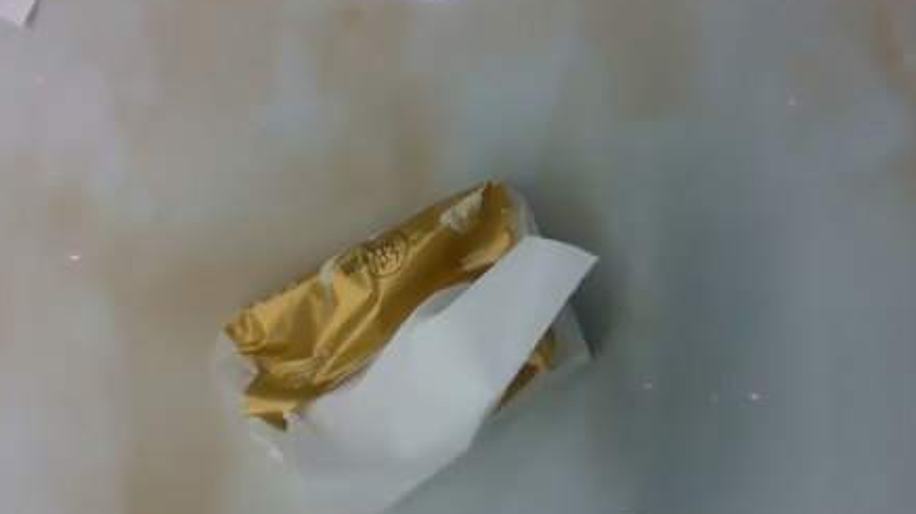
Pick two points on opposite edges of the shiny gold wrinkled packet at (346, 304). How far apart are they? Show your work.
Actual size ≈ 13.2 cm
Endpoints: (256, 373), (502, 187)
Apparent size = √((502 − 256)² + (373 − 187)²) = 308 px
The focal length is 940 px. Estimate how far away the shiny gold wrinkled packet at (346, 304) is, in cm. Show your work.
Distance from the camera = focal length × actual size ÷ apparent size = 940 × 13.2 ÷ 308 = 40.3 cm
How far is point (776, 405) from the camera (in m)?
0.430
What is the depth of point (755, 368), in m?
0.430
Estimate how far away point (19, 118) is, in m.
0.422
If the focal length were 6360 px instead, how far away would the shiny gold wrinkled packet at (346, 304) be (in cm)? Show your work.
Distance from the camera = focal length × actual size ÷ apparent size = 6360 × 13.2 ÷ 308 = 272.6 cm
